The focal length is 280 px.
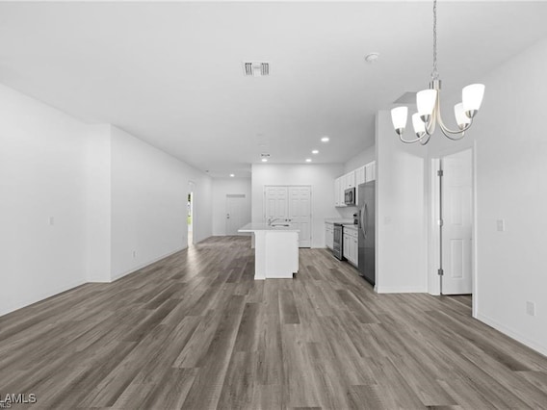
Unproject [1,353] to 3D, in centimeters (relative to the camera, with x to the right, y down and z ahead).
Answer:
(-250, 137, 260)

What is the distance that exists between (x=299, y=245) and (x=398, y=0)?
25.8 feet

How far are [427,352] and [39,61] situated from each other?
481 centimetres

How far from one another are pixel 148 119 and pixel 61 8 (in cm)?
273

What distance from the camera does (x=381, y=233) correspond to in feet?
14.5

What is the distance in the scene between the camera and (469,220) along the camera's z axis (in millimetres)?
4235

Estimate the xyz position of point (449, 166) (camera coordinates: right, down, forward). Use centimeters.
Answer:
(272, -59, 429)

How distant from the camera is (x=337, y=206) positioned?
9.16 meters

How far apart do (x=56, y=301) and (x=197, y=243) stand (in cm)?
639

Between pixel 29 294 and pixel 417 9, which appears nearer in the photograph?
pixel 417 9

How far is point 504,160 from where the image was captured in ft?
9.79

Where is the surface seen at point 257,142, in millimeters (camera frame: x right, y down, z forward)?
(-361, -1424, 6412)

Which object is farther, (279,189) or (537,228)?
(279,189)

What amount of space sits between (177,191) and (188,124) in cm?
387

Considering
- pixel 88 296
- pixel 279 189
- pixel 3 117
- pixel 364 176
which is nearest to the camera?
pixel 3 117

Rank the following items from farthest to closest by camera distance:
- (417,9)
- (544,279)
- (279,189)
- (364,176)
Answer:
(279,189)
(364,176)
(544,279)
(417,9)

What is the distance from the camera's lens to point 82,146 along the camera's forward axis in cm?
496

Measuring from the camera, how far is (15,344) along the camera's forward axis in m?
2.79

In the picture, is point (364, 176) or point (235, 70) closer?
point (235, 70)

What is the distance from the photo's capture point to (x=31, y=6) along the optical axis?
2.16m

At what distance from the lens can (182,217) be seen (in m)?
8.94

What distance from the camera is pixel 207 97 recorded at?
3.85 m

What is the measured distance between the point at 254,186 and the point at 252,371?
7422mm
